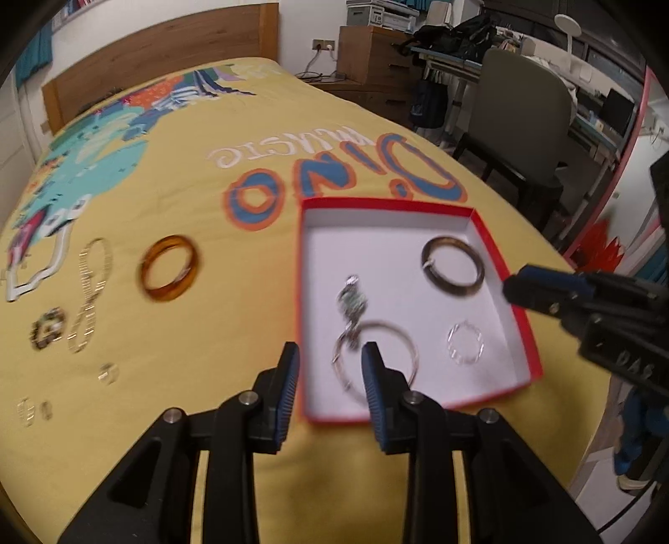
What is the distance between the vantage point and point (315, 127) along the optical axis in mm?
453

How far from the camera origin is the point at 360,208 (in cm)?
26.1

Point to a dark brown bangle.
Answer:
[456,290]

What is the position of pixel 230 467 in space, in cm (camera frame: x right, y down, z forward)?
(-2.6, 4.7, 4.9)

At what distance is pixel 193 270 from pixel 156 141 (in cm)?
47.6

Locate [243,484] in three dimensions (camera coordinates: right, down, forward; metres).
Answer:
(-0.021, 0.048, 0.045)

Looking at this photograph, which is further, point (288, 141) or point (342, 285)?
point (288, 141)

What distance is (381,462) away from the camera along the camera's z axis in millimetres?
150

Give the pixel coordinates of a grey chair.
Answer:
(523, 113)

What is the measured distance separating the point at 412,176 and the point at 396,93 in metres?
1.51

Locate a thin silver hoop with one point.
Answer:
(376,323)

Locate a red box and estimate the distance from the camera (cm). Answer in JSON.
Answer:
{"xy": [385, 204], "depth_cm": 26.0}

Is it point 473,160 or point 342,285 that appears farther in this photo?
point 473,160

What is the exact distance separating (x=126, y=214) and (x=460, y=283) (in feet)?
1.43

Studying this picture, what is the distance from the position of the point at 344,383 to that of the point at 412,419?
0.395ft

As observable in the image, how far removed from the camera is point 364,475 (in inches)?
5.69

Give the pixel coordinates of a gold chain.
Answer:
(90,301)

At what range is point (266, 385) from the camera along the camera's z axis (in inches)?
3.42

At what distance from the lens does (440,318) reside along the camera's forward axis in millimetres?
223

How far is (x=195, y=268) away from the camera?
0.23 meters

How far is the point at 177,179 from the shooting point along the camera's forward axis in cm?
32.0

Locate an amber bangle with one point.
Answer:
(167,293)

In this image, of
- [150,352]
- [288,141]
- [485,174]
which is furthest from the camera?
[485,174]
